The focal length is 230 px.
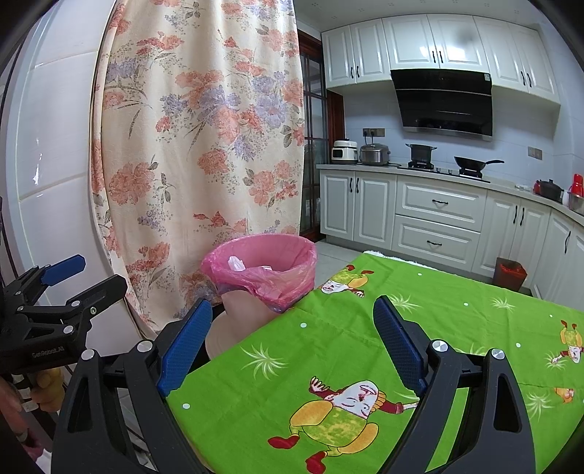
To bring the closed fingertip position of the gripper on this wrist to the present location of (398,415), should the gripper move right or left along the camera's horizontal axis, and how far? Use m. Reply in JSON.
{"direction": "right", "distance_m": 0.126}

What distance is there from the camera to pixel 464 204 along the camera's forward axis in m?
1.264

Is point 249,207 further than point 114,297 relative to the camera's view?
Yes

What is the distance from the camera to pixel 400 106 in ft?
5.283

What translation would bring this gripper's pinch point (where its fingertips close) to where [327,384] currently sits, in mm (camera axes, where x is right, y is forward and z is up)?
(44, 123, -154)

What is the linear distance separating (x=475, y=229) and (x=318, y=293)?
151.7cm

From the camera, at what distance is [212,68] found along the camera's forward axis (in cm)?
43.3

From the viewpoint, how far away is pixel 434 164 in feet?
5.698

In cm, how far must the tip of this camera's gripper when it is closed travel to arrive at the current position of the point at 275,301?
27.9

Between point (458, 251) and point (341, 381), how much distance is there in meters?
1.646

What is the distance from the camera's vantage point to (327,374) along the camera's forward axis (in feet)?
0.880

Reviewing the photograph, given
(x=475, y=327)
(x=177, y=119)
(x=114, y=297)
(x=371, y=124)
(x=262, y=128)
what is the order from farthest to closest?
1. (x=371, y=124)
2. (x=262, y=128)
3. (x=177, y=119)
4. (x=475, y=327)
5. (x=114, y=297)

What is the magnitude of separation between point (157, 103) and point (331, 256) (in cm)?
183.7

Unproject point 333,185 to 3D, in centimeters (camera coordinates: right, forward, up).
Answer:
(36.8, 201.3, 51.8)

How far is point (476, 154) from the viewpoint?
1.413 meters

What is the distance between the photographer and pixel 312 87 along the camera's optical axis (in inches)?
77.77

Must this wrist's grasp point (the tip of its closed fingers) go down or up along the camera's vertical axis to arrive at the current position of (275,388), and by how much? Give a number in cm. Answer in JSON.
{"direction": "down", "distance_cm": 15.9}

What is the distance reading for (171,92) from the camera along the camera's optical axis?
0.406 metres

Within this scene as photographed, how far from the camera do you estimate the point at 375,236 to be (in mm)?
1878

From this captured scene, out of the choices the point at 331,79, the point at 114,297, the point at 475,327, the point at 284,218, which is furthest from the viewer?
the point at 331,79

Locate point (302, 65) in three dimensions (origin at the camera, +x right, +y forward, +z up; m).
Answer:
(0.095, 1.807, 1.821)

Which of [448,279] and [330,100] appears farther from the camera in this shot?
[330,100]

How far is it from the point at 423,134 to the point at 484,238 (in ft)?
3.746

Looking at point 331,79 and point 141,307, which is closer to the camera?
point 141,307

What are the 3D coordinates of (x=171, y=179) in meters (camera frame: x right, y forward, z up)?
(-0.300, 0.481, 0.152)

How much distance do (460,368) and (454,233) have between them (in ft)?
5.759

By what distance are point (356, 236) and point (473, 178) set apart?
117.4cm
